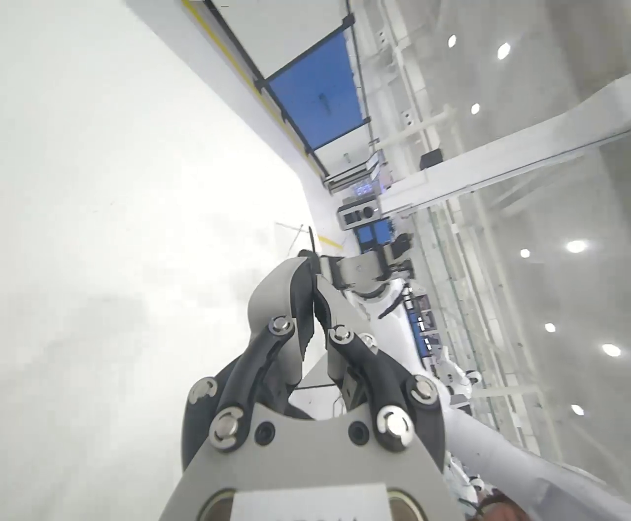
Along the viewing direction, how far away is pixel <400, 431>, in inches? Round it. Roughly 2 inches
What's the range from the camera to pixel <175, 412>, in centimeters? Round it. Roughly 21 centimeters
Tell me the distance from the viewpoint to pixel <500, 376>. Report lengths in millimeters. Roughly 4694 millimeters
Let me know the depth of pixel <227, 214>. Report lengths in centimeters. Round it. Roughly 36 centimeters
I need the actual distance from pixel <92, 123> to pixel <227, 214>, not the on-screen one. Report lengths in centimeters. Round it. Roughly 18 centimeters
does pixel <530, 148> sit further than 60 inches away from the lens Yes
